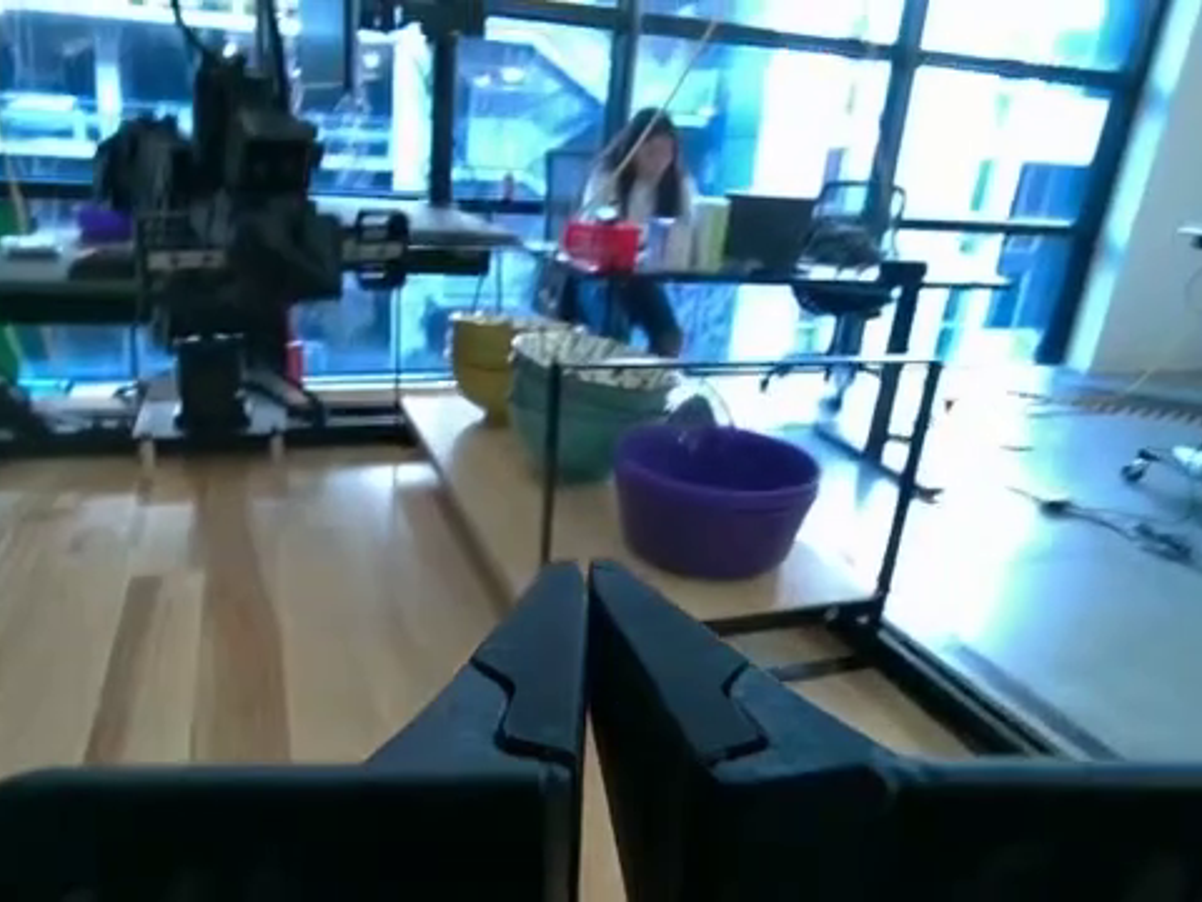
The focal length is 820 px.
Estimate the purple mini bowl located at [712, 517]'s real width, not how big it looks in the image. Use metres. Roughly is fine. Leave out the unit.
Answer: 0.10
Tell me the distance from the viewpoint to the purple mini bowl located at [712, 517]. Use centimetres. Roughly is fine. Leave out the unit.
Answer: 42
